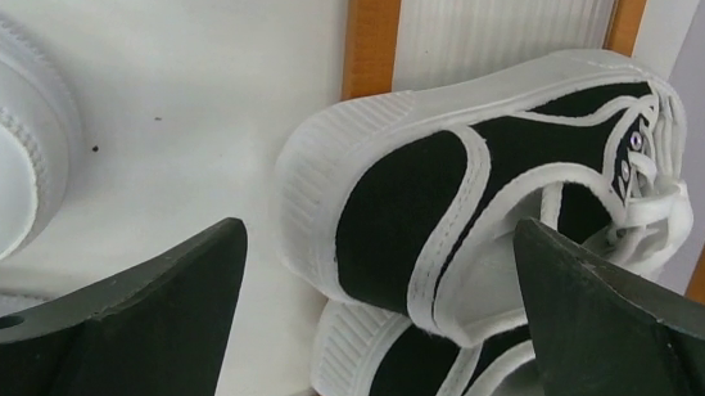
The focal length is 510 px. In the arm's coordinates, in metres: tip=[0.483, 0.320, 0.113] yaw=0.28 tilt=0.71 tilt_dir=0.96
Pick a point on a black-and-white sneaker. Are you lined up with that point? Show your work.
Black-and-white sneaker: at (407, 189)
Spot straight below the gripper: (335, 193)
Error right in the image ~ 0.018 m
Error up in the image ~ 0.003 m
Image right, in the arm's axes = (cos(yaw), sin(yaw)) = (cos(0.28), sin(0.28)) = (0.961, 0.276)
Image up, in the arm's axes = (-sin(yaw), cos(yaw)) = (-0.276, 0.961)
Move = error right * image right + error up * image up = 0.018 * (0.961, 0.276) + 0.003 * (-0.276, 0.961) = (0.016, 0.008) m
New position = tip + move = (0.483, 0.320) + (0.016, 0.008) = (0.499, 0.328) m
Distance to move = sqrt(0.016**2 + 0.008**2) = 0.018 m
Lined up (within 0.02 m)? 0.018 < 0.02, so yes
